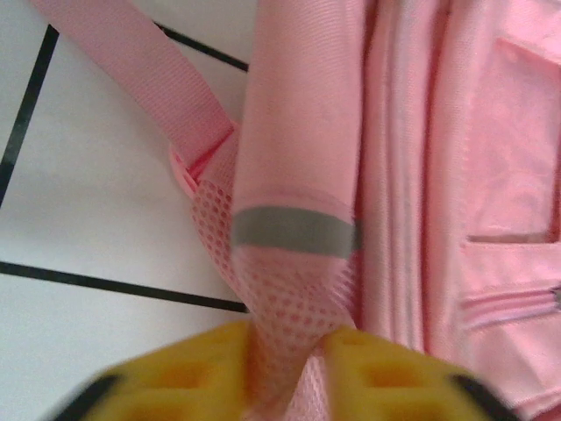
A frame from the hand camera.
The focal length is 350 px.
Prompt: The spot at pixel [446, 240] and the spot at pixel [254, 274]: which is further from the camera? Answer in a sentence.
Response: It would be the spot at pixel [446, 240].

Prompt: What's the range from the camera to the spot at pixel [70, 129]? Tell me briefly.
Response: Close to 12.3 cm.

Prompt: Work out how far the spot at pixel [392, 186] is from the camera's viewpoint. Tell me briefly.
Response: Estimated at 11.8 cm.

Prompt: Which one's further back, the spot at pixel [215, 54] or the spot at pixel [15, 401]? Answer in a sentence.
Response: The spot at pixel [215, 54] lies farther out.

Prompt: Find the distance between the spot at pixel [102, 343] and the camera. Answer in a sentence.
Response: I'd estimate 12.5 cm.

Prompt: Estimate how far the spot at pixel [254, 274] lies from the spot at pixel [15, 401] in the physical scene. Tell me briefly.
Response: Best guess: 9.8 cm.

Prompt: Find the real distance, not the image one, between the spot at pixel [215, 54] and the spot at pixel [70, 129]. Answer in a sentence.
Response: The distance is about 6.4 cm.

